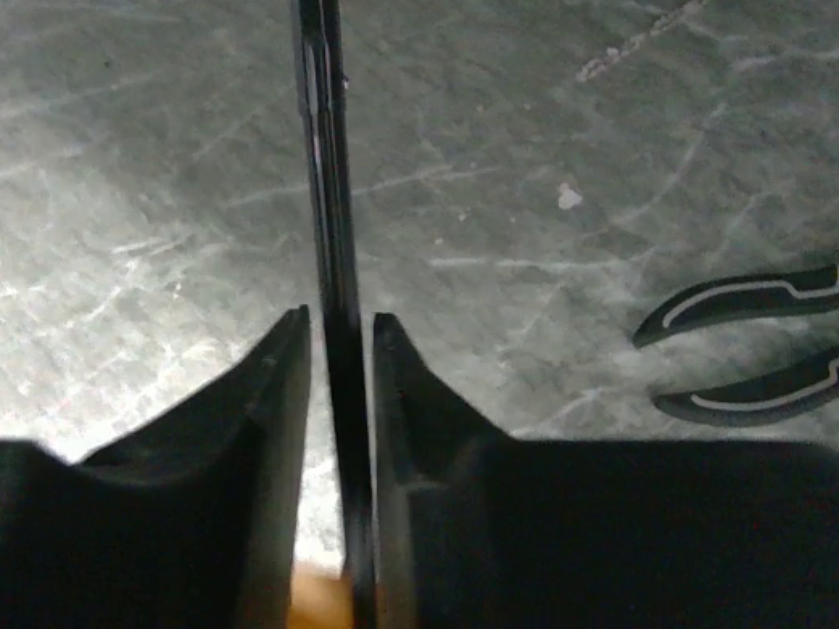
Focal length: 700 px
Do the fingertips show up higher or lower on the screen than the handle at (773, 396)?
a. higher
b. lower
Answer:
a.
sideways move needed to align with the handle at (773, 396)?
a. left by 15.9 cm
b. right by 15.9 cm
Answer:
b.
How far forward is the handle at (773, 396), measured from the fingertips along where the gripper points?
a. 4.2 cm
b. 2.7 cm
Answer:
a.
